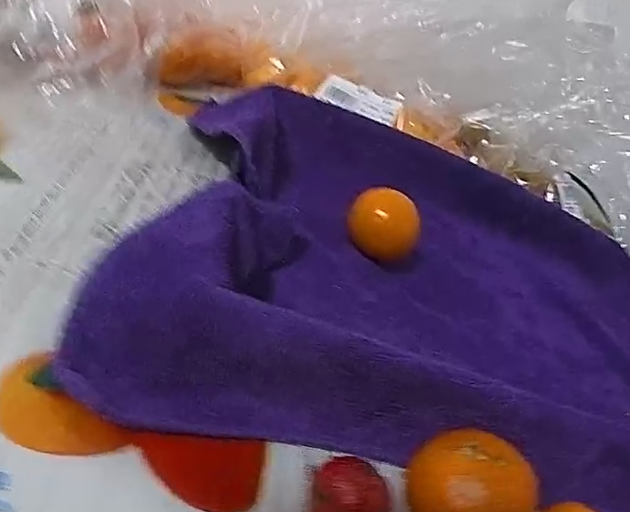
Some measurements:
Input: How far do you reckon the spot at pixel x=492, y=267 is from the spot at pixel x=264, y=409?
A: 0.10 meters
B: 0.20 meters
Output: B
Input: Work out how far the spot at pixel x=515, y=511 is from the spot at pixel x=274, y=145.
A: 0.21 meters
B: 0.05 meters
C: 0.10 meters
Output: A
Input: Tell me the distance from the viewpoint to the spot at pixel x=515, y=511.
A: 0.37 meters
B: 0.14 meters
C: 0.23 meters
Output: B
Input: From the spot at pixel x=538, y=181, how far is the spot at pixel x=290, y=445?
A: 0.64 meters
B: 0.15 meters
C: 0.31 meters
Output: C
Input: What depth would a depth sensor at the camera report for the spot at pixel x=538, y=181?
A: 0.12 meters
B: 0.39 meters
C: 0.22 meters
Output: B
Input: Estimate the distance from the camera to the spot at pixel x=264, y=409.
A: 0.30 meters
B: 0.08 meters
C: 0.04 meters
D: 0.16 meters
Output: D
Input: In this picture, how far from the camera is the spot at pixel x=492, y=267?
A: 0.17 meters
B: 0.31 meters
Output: B
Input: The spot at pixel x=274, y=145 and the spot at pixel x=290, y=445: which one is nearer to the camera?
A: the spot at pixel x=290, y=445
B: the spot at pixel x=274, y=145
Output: A
